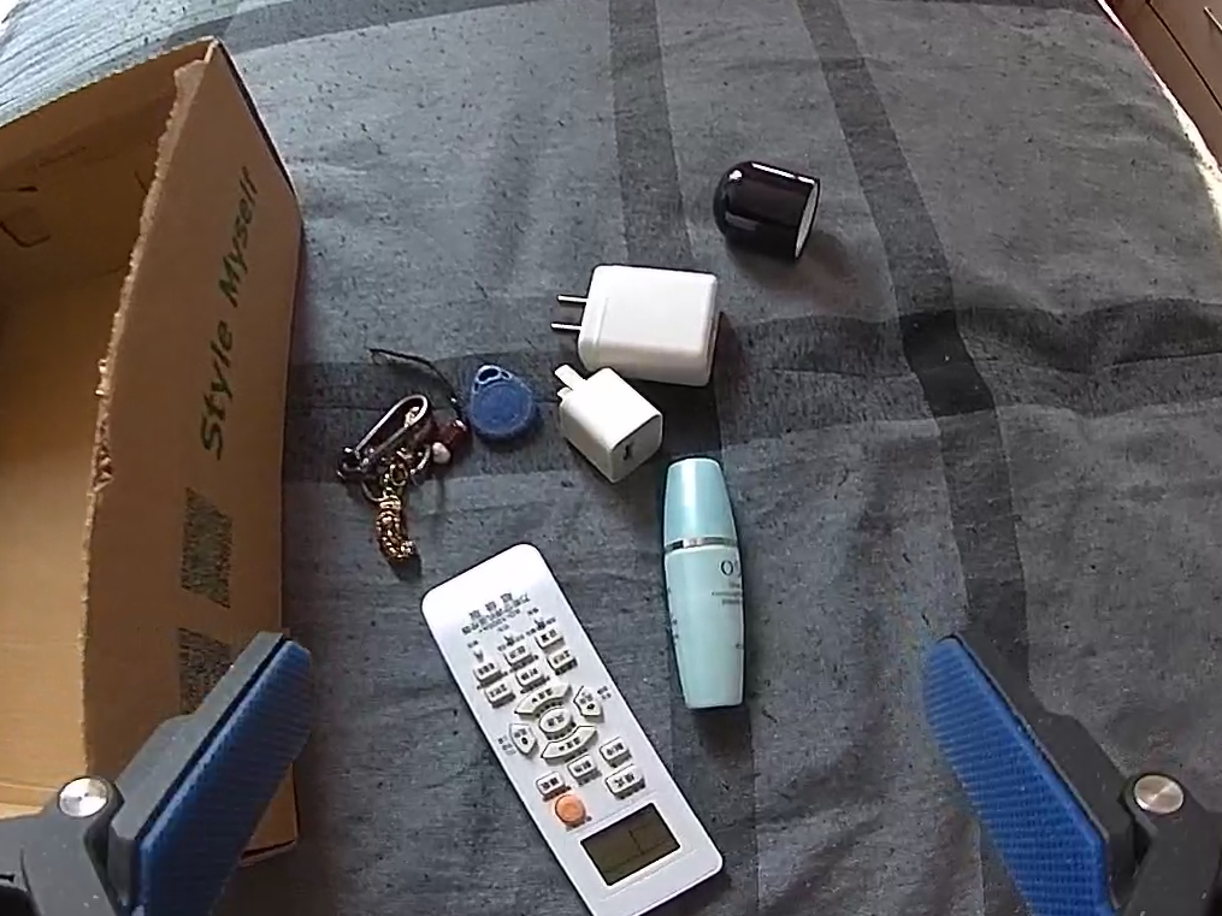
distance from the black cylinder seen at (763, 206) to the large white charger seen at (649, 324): 7.4 cm.
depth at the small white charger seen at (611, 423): 26.7 cm.
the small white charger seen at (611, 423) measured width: 3.1 cm.
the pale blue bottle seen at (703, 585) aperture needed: 2.7 cm.
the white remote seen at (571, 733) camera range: 23.0 cm.
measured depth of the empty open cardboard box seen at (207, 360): 22.8 cm.
